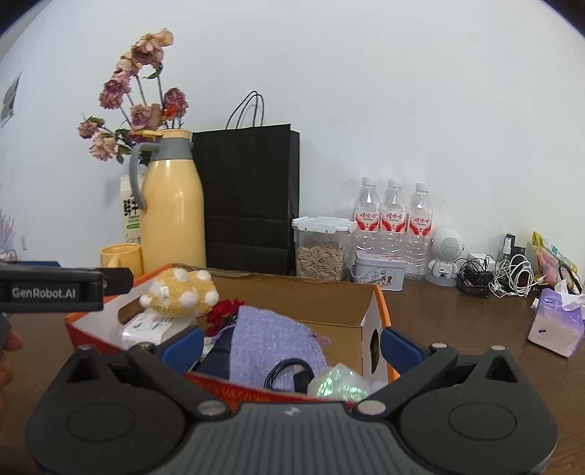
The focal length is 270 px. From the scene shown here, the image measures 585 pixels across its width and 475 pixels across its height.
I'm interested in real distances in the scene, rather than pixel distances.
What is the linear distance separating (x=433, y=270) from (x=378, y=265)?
0.603ft

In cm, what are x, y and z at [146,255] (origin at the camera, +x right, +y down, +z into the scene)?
(-29.6, -1.7, 49.2)

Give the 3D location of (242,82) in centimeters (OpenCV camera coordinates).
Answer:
(-13.3, -48.1, 59.7)

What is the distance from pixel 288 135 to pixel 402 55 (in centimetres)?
39.3

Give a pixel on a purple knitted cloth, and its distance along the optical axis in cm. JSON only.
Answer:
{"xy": [272, 340], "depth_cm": 27.8}

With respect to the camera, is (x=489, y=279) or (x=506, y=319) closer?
(x=506, y=319)

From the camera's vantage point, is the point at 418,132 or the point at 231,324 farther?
the point at 418,132

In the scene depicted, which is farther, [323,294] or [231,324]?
[323,294]

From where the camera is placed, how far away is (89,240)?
850 millimetres

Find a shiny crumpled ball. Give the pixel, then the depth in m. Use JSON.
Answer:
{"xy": [338, 382], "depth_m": 0.186}

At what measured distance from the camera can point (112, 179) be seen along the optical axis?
2.481 feet

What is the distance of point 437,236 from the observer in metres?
0.569

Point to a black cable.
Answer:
(289,371)

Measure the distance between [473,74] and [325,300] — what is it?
699 mm

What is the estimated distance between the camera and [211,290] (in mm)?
330

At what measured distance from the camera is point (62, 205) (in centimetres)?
84.6

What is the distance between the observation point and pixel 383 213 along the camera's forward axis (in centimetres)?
58.9

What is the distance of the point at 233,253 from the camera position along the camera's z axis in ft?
1.994

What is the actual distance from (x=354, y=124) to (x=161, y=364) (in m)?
0.653

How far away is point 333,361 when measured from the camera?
313 mm
